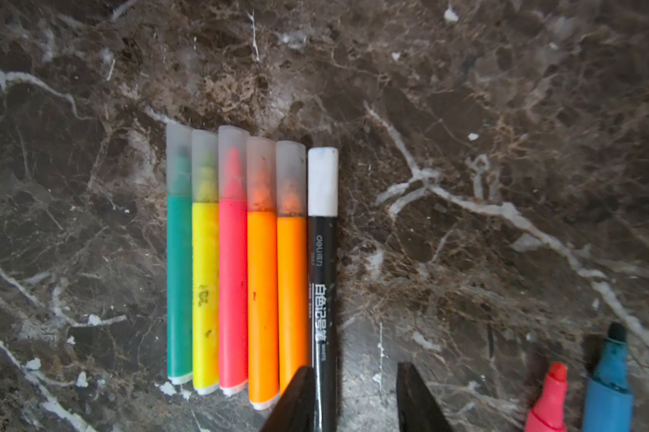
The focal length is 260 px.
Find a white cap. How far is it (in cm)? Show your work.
Pixel: (323, 181)
Opposite edges: (307, 182), (338, 182)
Apparent span = 338 - 307 = 31 px
Physical span ≈ 1.5 cm
Distance from the camera = focal length * physical span / apparent span = 260 * 1.5 / 31 = 12.6 cm
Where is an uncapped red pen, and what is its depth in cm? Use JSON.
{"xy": [546, 418], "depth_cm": 11.9}
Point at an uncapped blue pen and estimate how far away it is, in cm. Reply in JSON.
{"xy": [606, 403], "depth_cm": 11.5}
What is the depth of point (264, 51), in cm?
14.4
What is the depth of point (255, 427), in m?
0.154
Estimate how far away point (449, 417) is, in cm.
13.6
